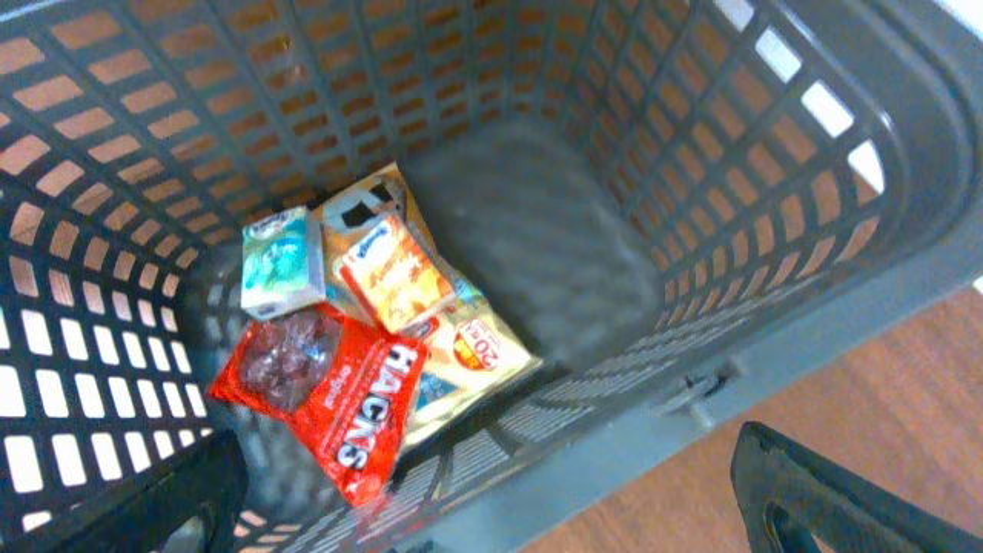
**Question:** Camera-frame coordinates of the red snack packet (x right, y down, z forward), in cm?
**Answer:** (-9.8, 9.6, 33.1)

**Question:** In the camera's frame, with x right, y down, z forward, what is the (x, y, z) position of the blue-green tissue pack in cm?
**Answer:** (-14.9, -2.7, 35.2)

